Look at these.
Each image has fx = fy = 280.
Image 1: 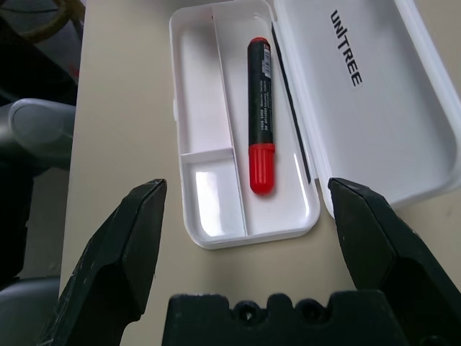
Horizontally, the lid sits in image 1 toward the right.
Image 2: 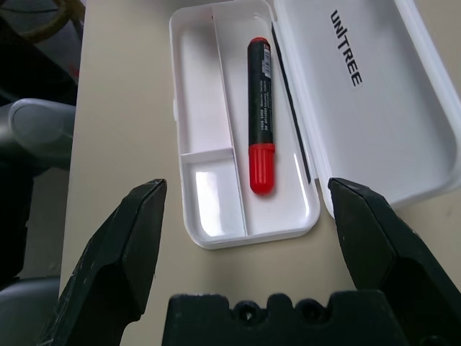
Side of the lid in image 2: right.
